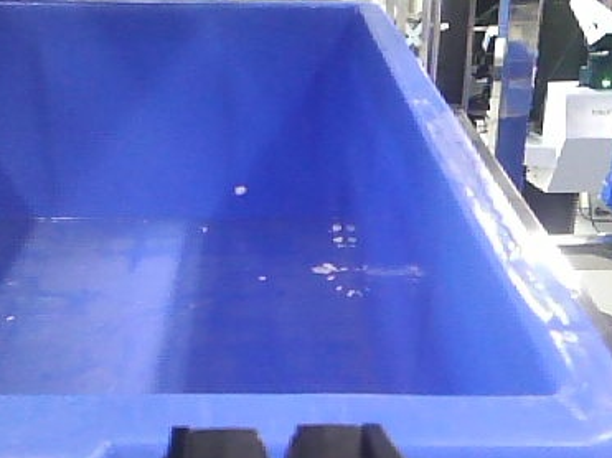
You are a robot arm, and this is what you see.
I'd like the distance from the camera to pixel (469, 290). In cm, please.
27.3
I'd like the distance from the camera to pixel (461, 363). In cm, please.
28.6
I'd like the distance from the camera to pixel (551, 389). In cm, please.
19.5
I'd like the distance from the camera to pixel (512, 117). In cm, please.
98.4
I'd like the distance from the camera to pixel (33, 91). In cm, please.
59.8
